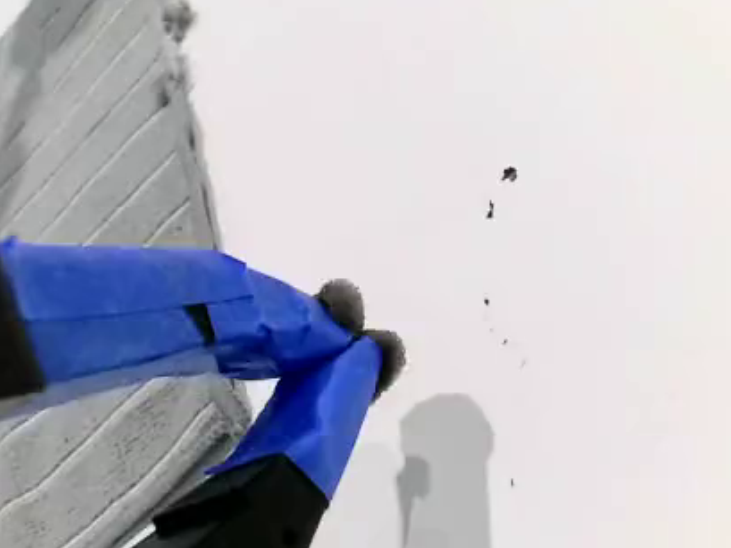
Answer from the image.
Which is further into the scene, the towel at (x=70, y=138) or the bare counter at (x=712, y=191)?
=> towel
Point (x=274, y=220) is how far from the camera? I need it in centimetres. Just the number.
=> 21.3
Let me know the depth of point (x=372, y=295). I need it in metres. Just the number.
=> 0.180
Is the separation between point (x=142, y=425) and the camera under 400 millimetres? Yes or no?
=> Yes.
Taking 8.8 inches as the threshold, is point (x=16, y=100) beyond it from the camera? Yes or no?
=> Yes.
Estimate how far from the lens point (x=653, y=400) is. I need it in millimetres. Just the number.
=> 128
